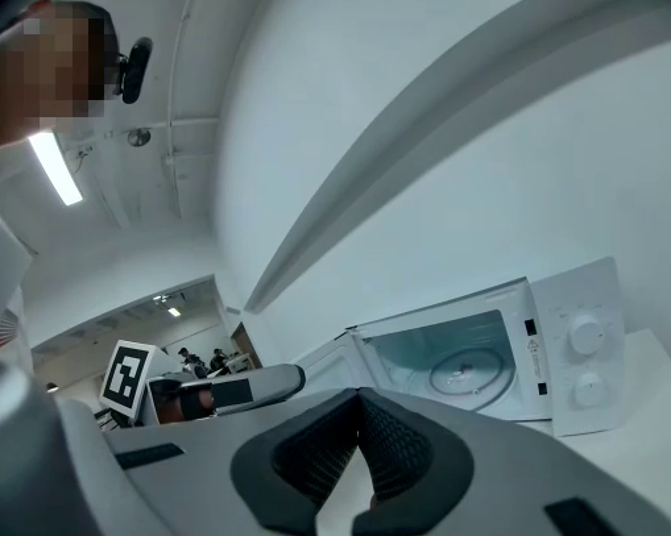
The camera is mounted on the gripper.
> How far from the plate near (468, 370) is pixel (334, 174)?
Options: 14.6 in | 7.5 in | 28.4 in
28.4 in
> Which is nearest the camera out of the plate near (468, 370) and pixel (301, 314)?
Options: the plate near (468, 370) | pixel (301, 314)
the plate near (468, 370)
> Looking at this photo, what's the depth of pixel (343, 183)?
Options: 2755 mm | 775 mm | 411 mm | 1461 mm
775 mm
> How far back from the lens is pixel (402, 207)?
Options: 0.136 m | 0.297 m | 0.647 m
0.647 m
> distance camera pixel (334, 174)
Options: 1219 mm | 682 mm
682 mm
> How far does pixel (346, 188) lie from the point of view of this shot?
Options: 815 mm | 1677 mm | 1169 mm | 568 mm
815 mm
